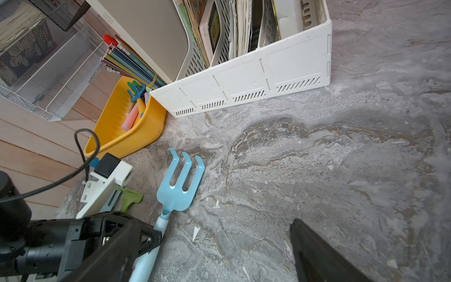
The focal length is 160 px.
Input: how far left right up down to get on the white file organizer at (287, 67)
Roughly is fine. Spell it out.
Output: Right by ten centimetres, up by seven centimetres
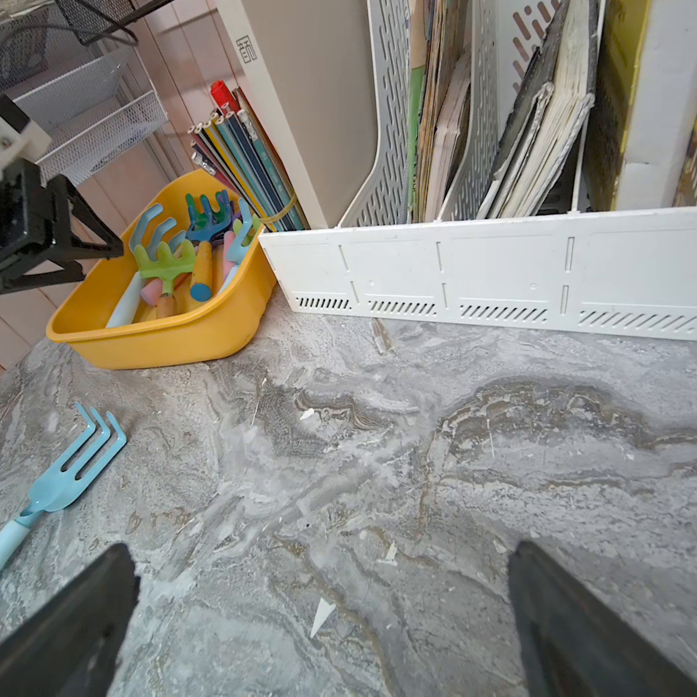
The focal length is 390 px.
Input: how far left right up down to get on the white slotted file organizer at (620, 272)
Roughly is fine. Spell it out.
Output: Right by eighteen centimetres, up by two centimetres
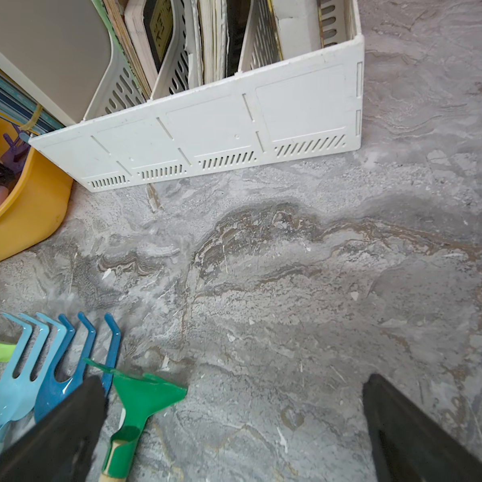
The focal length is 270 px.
Input: how far left right up down to get on the white file organizer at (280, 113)
Roughly is fine. Spell it out.
Output: Right by three centimetres, up by seven centimetres
